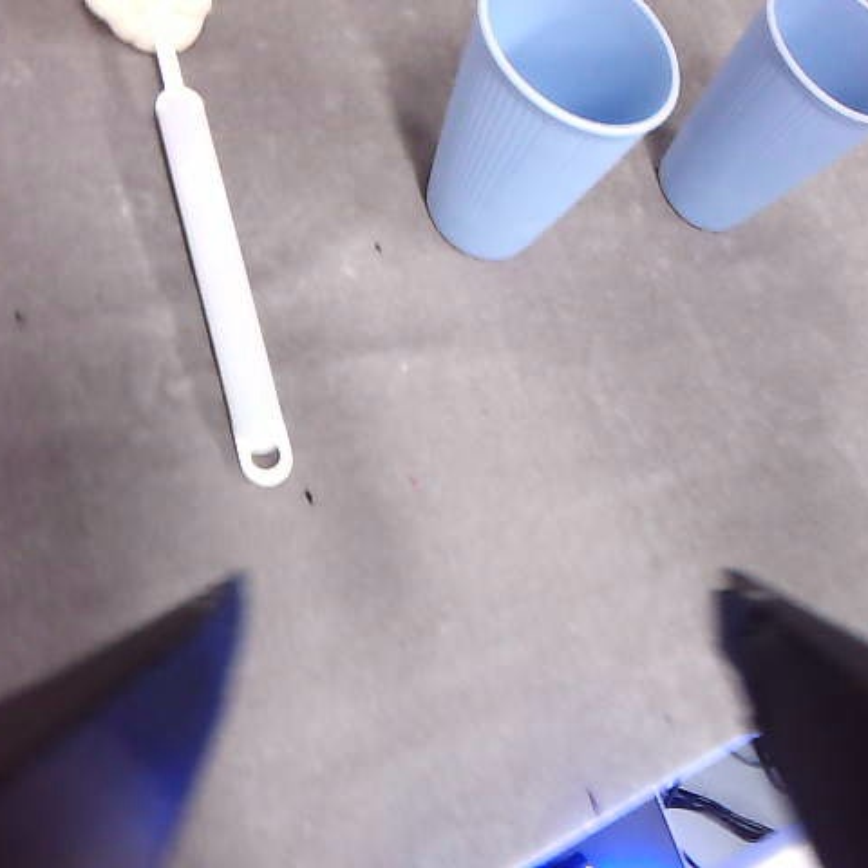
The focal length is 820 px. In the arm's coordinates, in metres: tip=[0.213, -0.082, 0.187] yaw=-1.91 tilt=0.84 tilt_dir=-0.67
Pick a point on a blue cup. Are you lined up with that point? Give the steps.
Blue cup: pixel (789, 94)
Spot straight below the gripper: (311, 711)
Error right in the picture: about 0.170 m
Error up in the picture: about 0.248 m
Picture right, in the arm's axes = (cos(yaw), sin(yaw)) = (cos(-1.91), sin(-1.91)) = (-0.333, -0.943)
Picture up, in the arm's axes = (-sin(yaw), cos(yaw)) = (0.943, -0.333)
Move = error right * picture right + error up * picture up = 0.170 * (-0.333, -0.943) + 0.248 * (0.943, -0.333) = (0.177, -0.243) m
Target = tip + move = (0.213, -0.082) + (0.177, -0.243) = (0.390, -0.325) m
Distance to move = sqrt(0.177^2 + (-0.243)^2) = 0.301 m
Lined up (within 0.02 m)? 0.301 >= 0.02, so no
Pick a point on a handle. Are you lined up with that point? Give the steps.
Handle: pixel (214, 248)
Spot straight below the gripper: (311, 711)
Error right in the picture: about -0.054 m
Error up in the picture: about 0.168 m
Picture right, in the arm's axes = (cos(yaw), sin(yaw)) = (cos(-1.91), sin(-1.91)) = (-0.333, -0.943)
Picture up, in the arm's axes = (-sin(yaw), cos(yaw)) = (0.943, -0.333)
Move = error right * picture right + error up * picture up = -0.054 * (-0.333, -0.943) + 0.168 * (0.943, -0.333) = (0.176, -0.005) m
Target = tip + move = (0.213, -0.082) + (0.176, -0.005) = (0.389, -0.087) m
Distance to move = sqrt(0.176^2 + (-0.005)^2) = 0.176 m
Lined up (within 0.02 m)? 0.176 >= 0.02, so no
